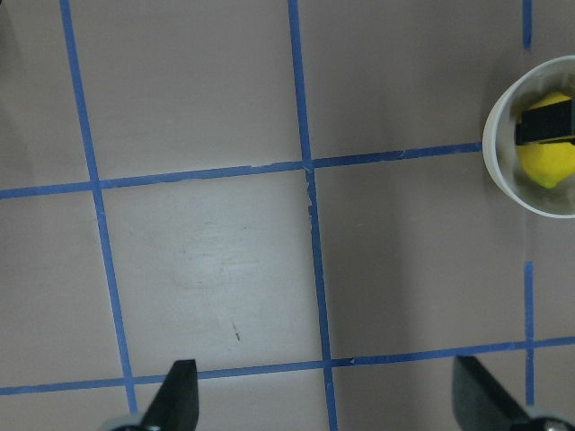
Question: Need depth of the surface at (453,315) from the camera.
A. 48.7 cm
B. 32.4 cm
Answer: A. 48.7 cm

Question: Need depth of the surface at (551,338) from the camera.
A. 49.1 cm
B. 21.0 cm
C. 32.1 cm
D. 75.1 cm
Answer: A. 49.1 cm

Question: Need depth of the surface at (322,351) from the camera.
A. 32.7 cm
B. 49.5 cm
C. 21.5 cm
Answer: B. 49.5 cm

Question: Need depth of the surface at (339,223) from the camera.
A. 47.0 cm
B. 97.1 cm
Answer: A. 47.0 cm

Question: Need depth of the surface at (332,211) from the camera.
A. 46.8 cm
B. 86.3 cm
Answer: A. 46.8 cm

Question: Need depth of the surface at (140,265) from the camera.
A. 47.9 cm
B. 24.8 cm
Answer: A. 47.9 cm

